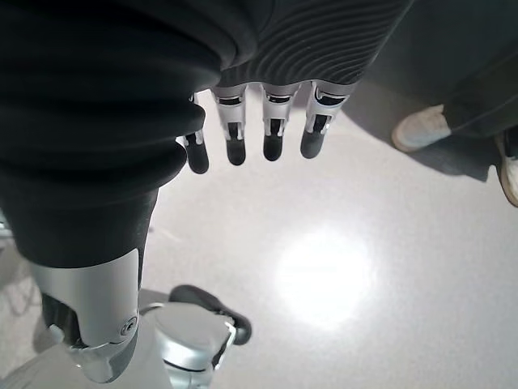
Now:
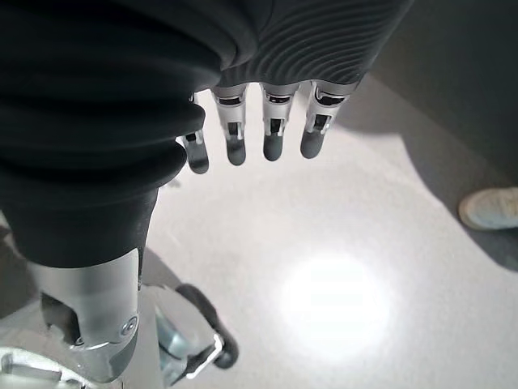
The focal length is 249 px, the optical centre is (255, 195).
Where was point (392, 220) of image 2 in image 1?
[352, 158]
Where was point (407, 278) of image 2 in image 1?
[382, 203]
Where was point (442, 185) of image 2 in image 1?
[382, 116]
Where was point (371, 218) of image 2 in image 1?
[334, 163]
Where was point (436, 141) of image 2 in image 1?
[364, 81]
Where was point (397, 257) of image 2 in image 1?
[368, 188]
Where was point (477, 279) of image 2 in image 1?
[437, 185]
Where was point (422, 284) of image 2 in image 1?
[395, 204]
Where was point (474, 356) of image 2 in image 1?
[460, 249]
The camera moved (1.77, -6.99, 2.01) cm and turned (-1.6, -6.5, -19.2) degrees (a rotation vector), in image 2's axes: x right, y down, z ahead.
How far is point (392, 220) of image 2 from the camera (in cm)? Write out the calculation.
In image 1: (352, 158)
Lens distortion: small
Corrected for the turn = (352, 158) rotated by (1.6, 6.5, 19.2) degrees = (395, 190)
Disparity in y = 190 − 220 = -30 px
Pixels from centre = 190 − 195 = -5 px
Depth = (focal length × move down − pixels from centre × move ahead) / disparity = (249 × (-6.99) − (-5) × 2.01) / (-30) = (-1740.51 − (-10.05)) / (-30) = -1730.46 / (-30) = 57.7 cm
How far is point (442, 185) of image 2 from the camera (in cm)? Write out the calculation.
In image 1: (382, 116)
Lens distortion: small
Corrected for the turn = (382, 116) rotated by (1.6, 6.5, 19.2) degrees = (443, 157)
Disparity in y = 157 − 185 = -28 px
Pixels from centre = 157 − 195 = -38 px
Depth = (focal length × move down − pixels from centre × move ahead) / disparity = (249 × (-6.99) − (-38) × 2.01) / (-28) = (-1740.51 − (-76.38)) / (-28) = -1664.13 / (-28) = 59.4 cm
